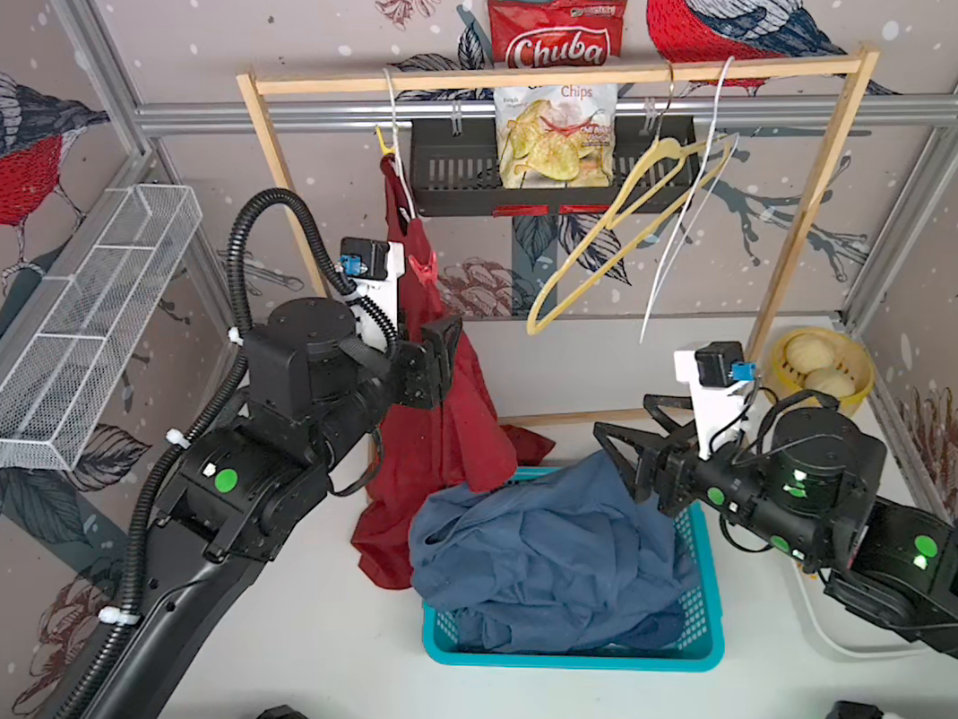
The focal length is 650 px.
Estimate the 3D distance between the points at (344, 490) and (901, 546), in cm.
41.7
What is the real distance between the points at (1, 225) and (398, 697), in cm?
72.8
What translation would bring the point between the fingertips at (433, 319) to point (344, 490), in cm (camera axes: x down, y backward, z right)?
14.8, 9.9, -6.1
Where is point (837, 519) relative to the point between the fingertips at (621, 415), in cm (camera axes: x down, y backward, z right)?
6.2, 16.9, 12.2
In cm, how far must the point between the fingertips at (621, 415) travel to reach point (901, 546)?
25.0
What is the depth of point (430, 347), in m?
0.534
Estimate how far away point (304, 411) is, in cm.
44.1
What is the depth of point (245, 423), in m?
0.464
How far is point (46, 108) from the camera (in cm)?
80.8
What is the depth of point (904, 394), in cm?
113.3
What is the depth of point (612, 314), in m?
1.287
